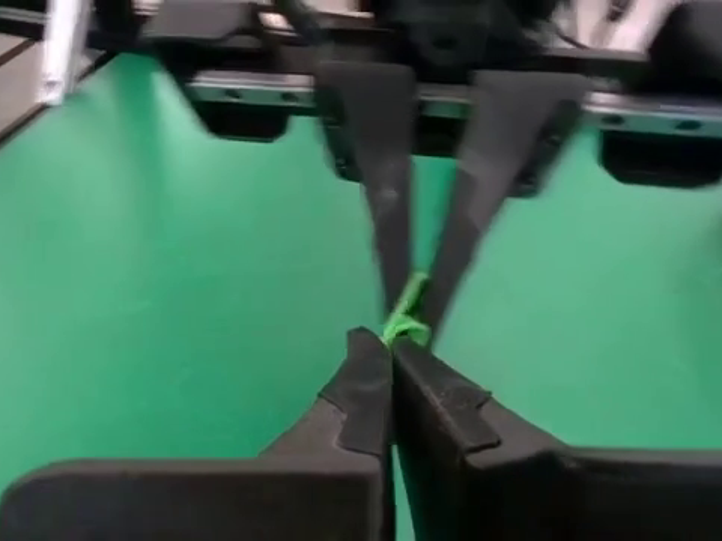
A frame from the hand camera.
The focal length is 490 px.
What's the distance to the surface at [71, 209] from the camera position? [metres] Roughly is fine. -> The camera is 0.32 metres from the surface at [71, 209].
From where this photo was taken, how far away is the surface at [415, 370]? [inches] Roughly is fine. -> It's 3 inches away.
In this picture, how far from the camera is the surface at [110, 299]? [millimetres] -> It's roughly 275 millimetres from the lens.
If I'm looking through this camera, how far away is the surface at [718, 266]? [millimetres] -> 337 millimetres, roughly.
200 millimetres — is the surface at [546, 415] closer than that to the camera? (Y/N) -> N
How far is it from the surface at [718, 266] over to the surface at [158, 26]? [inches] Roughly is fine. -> My estimate is 14 inches.
